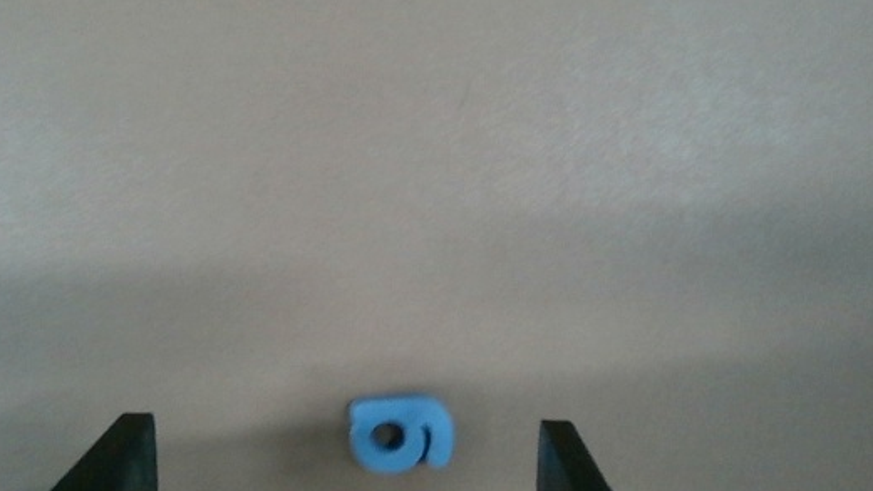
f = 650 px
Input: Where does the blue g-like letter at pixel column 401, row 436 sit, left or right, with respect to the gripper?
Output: right
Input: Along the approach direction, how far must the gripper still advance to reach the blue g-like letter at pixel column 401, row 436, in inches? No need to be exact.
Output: 2
